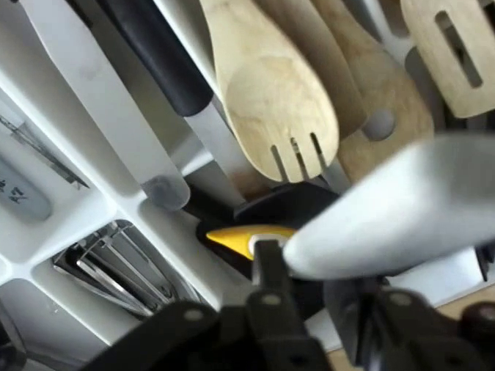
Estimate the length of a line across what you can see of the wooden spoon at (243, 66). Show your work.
Real span: about 4.6 cm
Edges: (216, 81), (291, 41)
Span in the image = sqrt((291 - 216)^2 + (81 - 41)^2) = 85 px
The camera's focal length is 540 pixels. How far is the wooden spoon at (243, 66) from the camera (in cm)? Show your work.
Depth = focal length * real span / span in the image = 540 * 4.6 / 85 = 29.2 cm
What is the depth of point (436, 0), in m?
0.270
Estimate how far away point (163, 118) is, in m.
0.337
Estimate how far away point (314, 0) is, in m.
0.280
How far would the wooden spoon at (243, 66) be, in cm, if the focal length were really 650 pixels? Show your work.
Depth = focal length * real span / span in the image = 650 * 4.6 / 85 = 35.2 cm
